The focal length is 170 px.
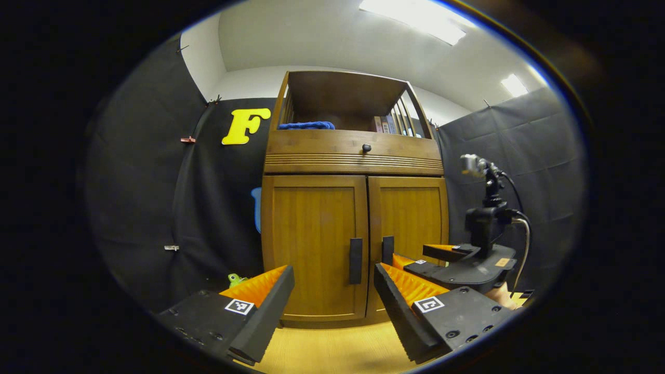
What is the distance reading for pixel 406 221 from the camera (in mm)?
456

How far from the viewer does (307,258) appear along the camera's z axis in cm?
41.0

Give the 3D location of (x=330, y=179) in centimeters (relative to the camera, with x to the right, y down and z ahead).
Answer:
(-0.2, -2.7, 45.1)

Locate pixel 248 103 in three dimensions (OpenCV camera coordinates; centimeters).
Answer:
(-62.0, -72.9, 98.0)

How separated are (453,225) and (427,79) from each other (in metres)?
2.225

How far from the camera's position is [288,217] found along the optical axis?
1.385ft

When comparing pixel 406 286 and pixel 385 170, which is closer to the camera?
pixel 406 286

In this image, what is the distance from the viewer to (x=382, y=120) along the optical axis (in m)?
0.832

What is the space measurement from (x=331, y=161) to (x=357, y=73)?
596mm

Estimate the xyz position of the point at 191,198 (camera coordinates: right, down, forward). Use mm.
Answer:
(-828, 63, 737)

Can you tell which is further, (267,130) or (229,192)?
(267,130)

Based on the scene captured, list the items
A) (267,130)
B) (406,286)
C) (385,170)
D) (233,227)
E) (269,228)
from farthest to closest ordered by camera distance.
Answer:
(267,130) → (233,227) → (385,170) → (269,228) → (406,286)

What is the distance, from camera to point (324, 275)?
40.7 cm

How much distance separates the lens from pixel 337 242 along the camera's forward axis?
427 mm

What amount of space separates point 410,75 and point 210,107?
242.1 centimetres

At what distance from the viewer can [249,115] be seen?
953 millimetres

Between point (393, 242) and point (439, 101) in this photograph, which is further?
point (439, 101)

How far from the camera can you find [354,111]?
93.9 centimetres

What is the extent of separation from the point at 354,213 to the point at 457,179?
3.906 ft

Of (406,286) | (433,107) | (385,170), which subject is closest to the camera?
(406,286)

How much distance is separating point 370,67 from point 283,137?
2.123 metres

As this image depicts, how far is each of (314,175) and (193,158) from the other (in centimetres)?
90.8

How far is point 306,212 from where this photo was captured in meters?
0.432
